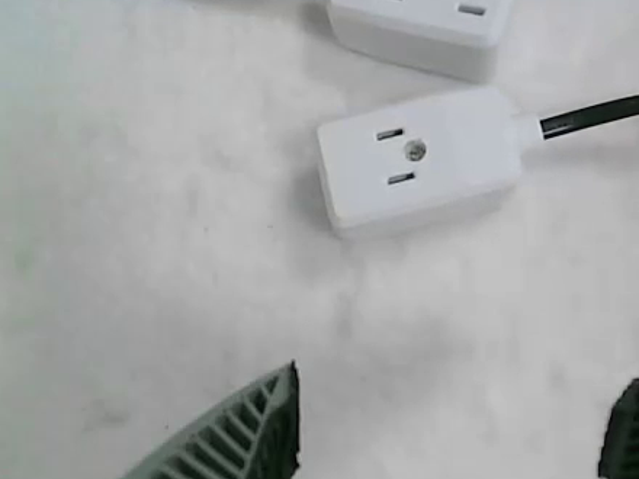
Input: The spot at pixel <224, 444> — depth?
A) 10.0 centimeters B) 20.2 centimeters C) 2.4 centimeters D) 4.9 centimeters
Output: A) 10.0 centimeters
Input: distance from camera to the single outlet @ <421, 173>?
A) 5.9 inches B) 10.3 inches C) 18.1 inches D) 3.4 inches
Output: A) 5.9 inches
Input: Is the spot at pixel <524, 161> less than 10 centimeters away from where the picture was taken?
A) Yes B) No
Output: B) No
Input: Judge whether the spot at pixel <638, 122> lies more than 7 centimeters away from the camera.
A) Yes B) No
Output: A) Yes
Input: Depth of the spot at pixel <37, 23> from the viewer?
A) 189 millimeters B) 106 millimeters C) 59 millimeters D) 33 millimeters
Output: A) 189 millimeters
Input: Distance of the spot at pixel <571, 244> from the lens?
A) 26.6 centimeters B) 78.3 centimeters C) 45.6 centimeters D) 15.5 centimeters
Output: D) 15.5 centimeters
